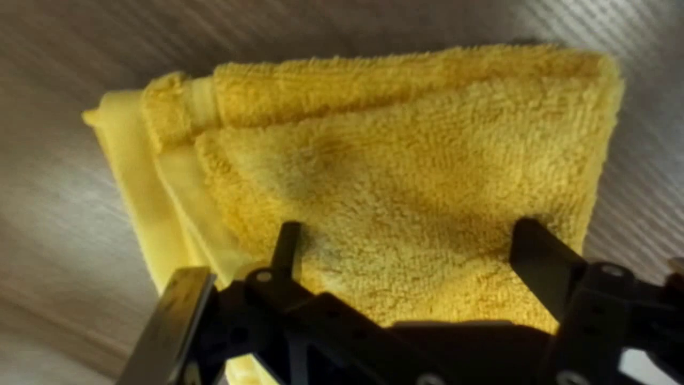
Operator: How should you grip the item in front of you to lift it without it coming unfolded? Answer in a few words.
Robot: Pinch all the folded layers together.
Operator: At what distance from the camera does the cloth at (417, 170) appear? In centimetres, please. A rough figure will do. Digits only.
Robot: 15
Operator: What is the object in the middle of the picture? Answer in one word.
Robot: Towel
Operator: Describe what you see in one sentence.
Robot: A folded yellow towel lies on a brownish-grey wood-grain surface, with the black fingers of my gripper reaching over it from the bottom of the view.
